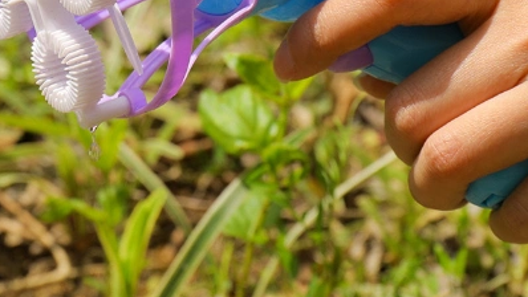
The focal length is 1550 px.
So which is further, the point at (504, 177) or the point at (232, 110)? Answer: The point at (232, 110)
What distance is the blue toy handle grip at pixel (410, 60) from the camera at? Answer: 0.502 metres
Which one's nearer, the point at (457, 104) or the point at (74, 184)? Answer: The point at (457, 104)
What's the 3D distance the blue toy handle grip at pixel (410, 60) to the point at (457, 104)? Answer: 0.026 metres
How far is the point at (232, 110) located from the point at (504, 177)? Answer: 0.128 metres
